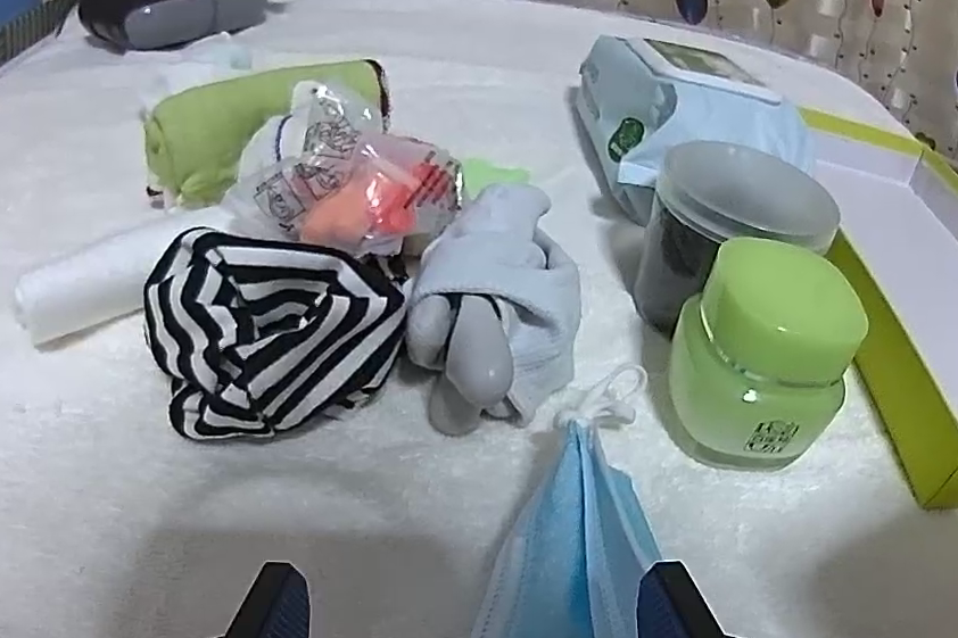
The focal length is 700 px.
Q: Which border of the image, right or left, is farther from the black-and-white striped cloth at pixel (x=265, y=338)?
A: right
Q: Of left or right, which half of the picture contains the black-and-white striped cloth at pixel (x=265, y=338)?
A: left
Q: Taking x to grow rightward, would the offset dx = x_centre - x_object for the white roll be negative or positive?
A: positive
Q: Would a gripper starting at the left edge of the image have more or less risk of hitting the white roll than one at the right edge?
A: more
